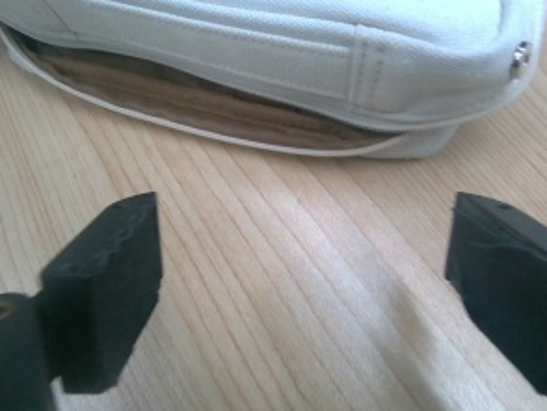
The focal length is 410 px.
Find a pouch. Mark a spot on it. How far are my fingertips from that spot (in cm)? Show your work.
Where the fingertips would meet: pixel (300, 224), depth ≈ 11.2 cm
Pouch: pixel (326, 62), depth ≈ 11.9 cm
Forward = object depth - fingertip depth = 11.9 - 11.2 = 0.7 cm
Right of the fingertips ≈ 0.8 cm
Down from the fingertips ≈ -4.7 cm
Distance = √(forward² + right² + down²) = √(0.7² + 0.8² + (-4.7)²) = 4.8 cm
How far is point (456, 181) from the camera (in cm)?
14.4
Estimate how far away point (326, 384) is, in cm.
11.7
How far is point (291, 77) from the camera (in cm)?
12.8
